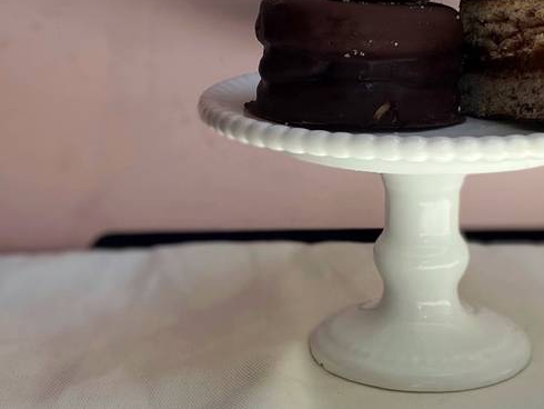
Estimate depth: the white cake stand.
~48.3 centimetres.
